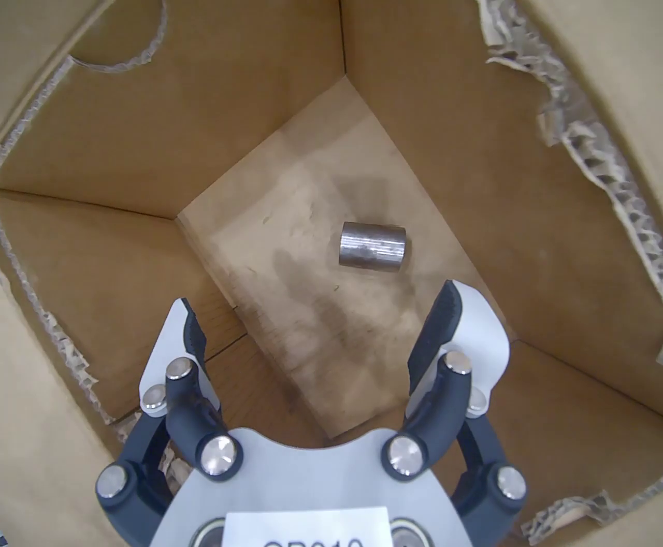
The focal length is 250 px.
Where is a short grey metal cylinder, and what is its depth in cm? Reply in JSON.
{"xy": [372, 250], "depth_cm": 20.0}
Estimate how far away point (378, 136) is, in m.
0.22
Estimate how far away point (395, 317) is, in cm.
23.8
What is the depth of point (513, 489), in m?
0.07
